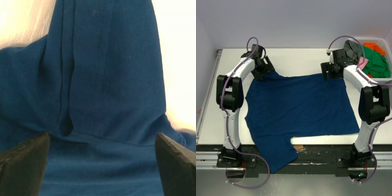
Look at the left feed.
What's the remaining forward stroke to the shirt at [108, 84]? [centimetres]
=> 3.7
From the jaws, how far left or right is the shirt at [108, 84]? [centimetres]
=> 0.4 to the right
